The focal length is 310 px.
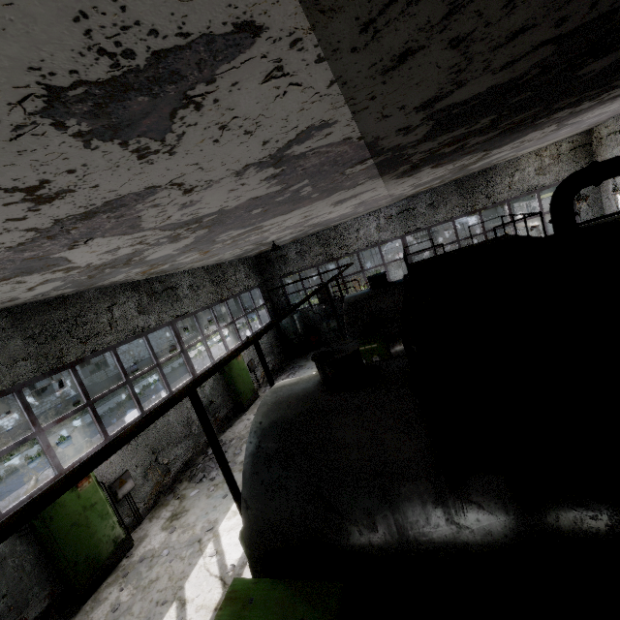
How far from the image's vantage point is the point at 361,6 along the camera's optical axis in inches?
72.2

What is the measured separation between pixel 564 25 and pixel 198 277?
13.7 meters

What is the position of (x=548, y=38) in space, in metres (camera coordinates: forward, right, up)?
(3.16, 2.43, 2.77)

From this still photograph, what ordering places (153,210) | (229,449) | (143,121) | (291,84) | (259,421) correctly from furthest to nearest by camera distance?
1. (229,449)
2. (259,421)
3. (153,210)
4. (291,84)
5. (143,121)

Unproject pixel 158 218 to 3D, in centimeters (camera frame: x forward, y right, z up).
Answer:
(462, -226, 136)

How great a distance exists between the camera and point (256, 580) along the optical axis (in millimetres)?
3451

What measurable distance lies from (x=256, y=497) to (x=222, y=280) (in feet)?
43.7

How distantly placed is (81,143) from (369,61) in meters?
2.24

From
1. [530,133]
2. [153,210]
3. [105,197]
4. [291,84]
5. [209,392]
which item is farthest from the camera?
[209,392]

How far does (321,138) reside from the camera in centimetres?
370

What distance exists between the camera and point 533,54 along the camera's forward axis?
344cm

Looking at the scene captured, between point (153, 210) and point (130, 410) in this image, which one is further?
point (130, 410)

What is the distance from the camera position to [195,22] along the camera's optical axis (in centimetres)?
155

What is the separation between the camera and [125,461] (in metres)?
9.14

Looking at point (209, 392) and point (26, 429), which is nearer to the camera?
point (209, 392)

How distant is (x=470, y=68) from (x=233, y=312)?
182ft

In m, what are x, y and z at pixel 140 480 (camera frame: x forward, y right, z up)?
(9.41, -5.13, -5.16)

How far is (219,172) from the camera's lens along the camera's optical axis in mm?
3666

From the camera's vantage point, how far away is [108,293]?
396 inches

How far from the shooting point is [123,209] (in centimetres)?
377

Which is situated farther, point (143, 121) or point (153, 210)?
point (153, 210)

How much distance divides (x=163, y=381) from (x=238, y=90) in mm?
10982

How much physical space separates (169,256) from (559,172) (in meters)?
17.8
